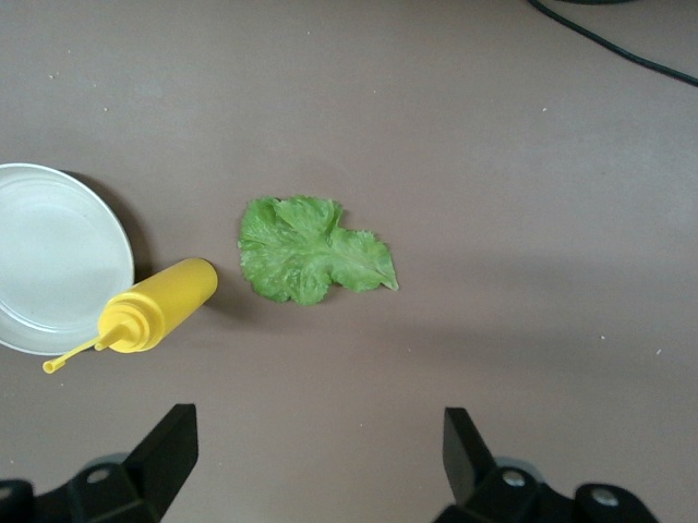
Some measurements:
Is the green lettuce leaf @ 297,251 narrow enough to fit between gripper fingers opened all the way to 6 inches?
Yep.
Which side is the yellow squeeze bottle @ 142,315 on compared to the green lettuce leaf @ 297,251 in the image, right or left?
Left.
